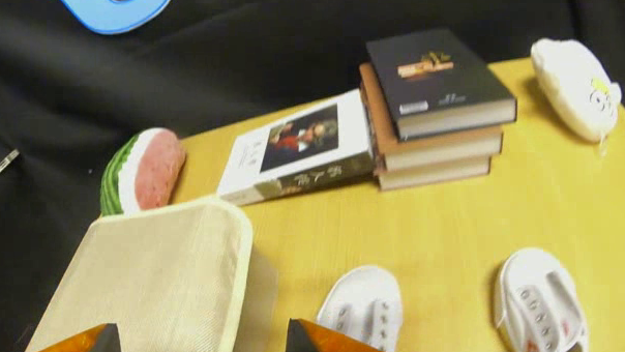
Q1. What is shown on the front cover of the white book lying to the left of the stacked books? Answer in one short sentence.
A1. It has a dark picture of a person on it.

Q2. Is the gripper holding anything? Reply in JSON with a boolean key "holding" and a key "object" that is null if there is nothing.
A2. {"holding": false, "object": null}

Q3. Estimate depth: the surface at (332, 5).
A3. The camera is 26.4 in from the surface at (332, 5).

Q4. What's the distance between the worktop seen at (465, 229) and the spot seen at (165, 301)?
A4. Approximately 14.0 in.

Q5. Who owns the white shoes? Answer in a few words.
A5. Can't tell from the photo.

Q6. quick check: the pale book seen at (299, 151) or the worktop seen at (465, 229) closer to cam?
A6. The closer one is the worktop.

